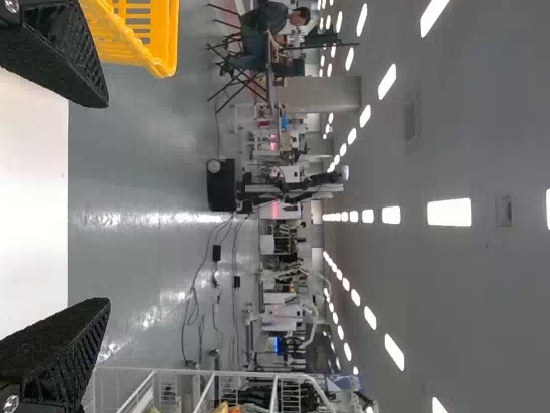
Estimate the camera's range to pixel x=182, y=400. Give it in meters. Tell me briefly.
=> 3.39m, roughly.
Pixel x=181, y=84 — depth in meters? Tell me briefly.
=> Looks like 3.53m.
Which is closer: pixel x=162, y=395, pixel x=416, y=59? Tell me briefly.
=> Pixel x=162, y=395 is the nearer one.
